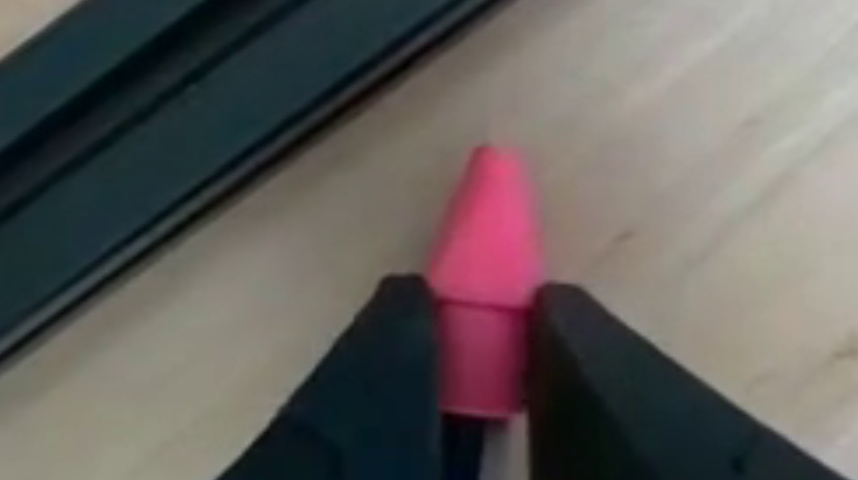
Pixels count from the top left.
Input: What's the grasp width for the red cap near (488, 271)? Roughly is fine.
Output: 1 centimeter
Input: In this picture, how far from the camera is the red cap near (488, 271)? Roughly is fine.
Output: 10 centimeters
